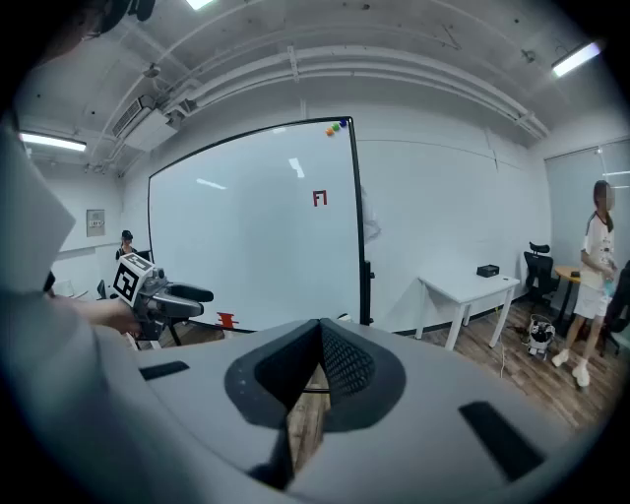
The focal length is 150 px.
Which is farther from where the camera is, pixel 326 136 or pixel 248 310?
pixel 248 310

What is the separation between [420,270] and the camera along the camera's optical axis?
1394 millimetres

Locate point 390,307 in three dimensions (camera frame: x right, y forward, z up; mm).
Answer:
(805, 1482, -637)

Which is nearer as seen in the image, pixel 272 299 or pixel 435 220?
pixel 272 299

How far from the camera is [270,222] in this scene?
1.830 ft

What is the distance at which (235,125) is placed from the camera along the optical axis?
1.427 meters

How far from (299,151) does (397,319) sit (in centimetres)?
182.3

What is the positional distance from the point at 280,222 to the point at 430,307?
1873mm

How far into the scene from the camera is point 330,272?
562mm

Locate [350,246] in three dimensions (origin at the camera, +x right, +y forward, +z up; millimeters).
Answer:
(125, 542, 12)

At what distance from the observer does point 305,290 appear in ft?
1.908

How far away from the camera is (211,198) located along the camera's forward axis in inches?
22.37

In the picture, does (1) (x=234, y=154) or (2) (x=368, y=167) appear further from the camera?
(2) (x=368, y=167)

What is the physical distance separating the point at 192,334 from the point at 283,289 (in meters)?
1.857

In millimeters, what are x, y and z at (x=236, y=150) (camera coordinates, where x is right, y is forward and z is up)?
(-350, 529, 435)

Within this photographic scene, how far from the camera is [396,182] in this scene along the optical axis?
51.48 inches

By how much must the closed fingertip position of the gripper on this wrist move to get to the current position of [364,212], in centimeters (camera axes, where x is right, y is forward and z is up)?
(18.7, 43.4, 19.6)

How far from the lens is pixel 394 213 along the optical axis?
4.429 feet

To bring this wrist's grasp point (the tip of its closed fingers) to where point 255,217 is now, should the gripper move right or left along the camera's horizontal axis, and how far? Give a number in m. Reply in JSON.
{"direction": "left", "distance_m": 0.239}

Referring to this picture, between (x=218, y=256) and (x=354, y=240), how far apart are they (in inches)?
23.41

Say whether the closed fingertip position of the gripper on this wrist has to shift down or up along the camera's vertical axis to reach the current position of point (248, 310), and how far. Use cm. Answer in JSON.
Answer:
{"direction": "down", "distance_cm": 22.7}

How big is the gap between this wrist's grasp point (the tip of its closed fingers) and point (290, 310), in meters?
0.545

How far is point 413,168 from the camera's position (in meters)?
1.267

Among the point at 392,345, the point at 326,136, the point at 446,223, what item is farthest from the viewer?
the point at 446,223

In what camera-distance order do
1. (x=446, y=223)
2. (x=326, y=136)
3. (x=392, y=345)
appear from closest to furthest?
(x=392, y=345)
(x=326, y=136)
(x=446, y=223)

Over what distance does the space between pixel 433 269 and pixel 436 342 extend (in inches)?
33.66

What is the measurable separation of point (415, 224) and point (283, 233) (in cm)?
139.0
